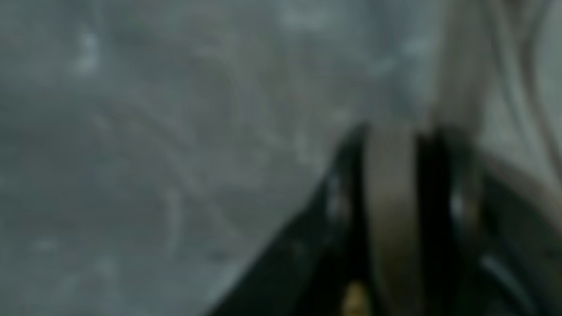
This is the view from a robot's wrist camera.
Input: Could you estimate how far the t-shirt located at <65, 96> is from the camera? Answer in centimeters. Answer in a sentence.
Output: The t-shirt located at <65, 96> is at a depth of 14.1 centimeters.
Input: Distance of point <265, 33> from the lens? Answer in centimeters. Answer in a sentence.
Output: The estimated depth of point <265, 33> from the camera is 12.8 centimeters.
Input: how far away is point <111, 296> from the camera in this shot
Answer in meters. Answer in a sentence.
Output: Measured from the camera, point <111, 296> is 0.136 meters away.
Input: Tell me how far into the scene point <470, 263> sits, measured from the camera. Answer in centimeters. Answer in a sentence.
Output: The estimated depth of point <470, 263> from the camera is 8.2 centimeters.
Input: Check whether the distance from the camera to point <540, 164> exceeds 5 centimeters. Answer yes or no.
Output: Yes
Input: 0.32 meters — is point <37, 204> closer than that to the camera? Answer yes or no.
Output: Yes
